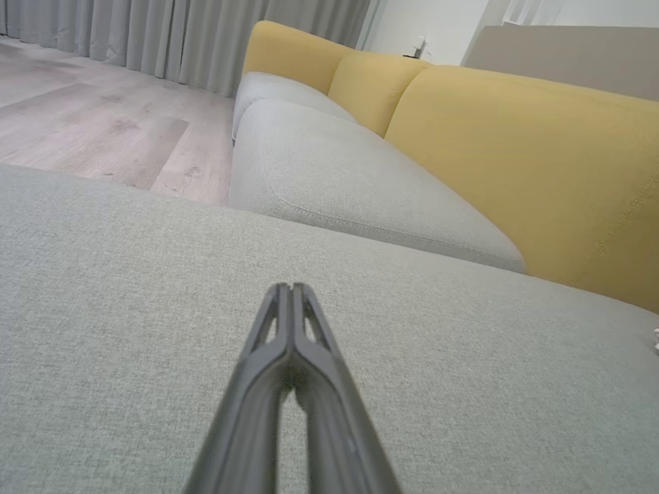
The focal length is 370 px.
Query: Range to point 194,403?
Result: 17.6 centimetres
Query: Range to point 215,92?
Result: 333.2 centimetres
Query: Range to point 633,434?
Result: 27.7 centimetres
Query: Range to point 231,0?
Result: 306.1 centimetres
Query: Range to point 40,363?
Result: 16.2 centimetres
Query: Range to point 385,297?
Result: 32.5 centimetres
